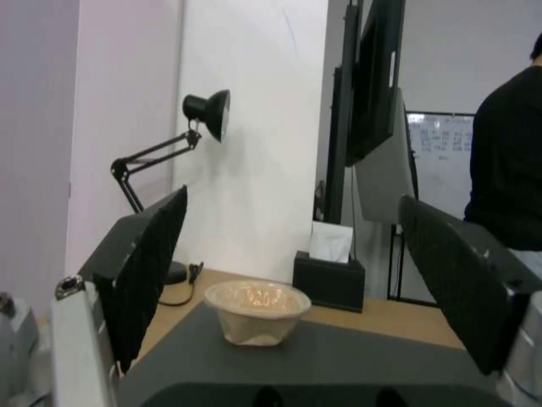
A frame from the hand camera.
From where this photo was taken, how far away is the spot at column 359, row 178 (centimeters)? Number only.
213.2
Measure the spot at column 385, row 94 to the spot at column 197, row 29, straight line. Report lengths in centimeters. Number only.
67.8
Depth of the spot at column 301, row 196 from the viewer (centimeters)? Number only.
95.1
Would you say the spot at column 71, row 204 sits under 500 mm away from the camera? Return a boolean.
false
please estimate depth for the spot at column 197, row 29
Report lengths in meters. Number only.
1.004
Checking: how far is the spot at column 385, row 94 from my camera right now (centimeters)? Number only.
87.5
